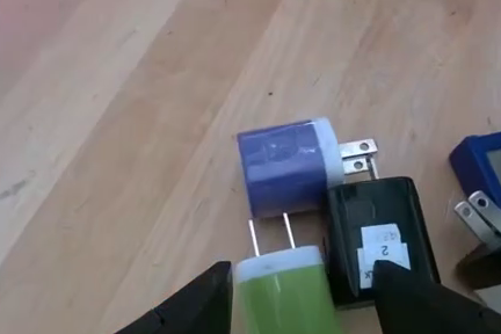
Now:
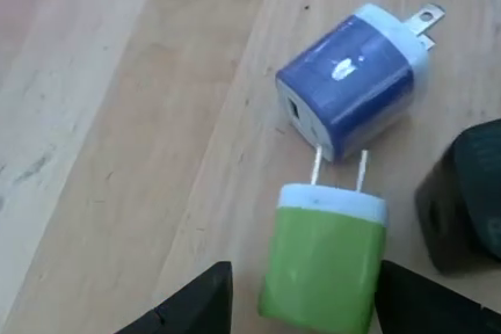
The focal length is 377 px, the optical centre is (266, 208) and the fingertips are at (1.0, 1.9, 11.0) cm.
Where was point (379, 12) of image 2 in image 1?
[327, 126]
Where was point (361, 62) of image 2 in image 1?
[294, 158]
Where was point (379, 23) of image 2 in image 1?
[321, 135]
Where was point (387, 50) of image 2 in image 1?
[316, 156]
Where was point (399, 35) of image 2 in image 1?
[329, 148]
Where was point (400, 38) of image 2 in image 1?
[328, 151]
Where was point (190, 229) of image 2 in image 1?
[145, 262]
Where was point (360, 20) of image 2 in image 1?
[309, 126]
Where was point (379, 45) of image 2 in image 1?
[312, 151]
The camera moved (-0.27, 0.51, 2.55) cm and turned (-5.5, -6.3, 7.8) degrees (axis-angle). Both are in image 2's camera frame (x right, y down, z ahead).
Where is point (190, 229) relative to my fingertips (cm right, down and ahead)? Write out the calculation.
In image 1: (145, 262)
Lens distortion: small
With the camera's turn undone = (145, 262) rotated by (5.5, 6.3, -7.8) degrees = (196, 237)
Shift in y = 237 - 229 = 8 px, too small to triangulate
Estimated depth: about 12.4 cm
Right of the camera = (x - centre x) * depth / focal length = (190 - 266) * 12.4 / 377 = -2.5 cm
Down from the camera = (y - centre y) * depth / focal length = (229 - 208) * 12.4 / 377 = 0.7 cm
Offset = (right, down, depth) - fingertips = (-2.5, 0.7, 12.4) - (1.0, 1.9, 11.0) = (-3.5, -1.2, 1.4) cm
Would closing now pinch that exact spot? no
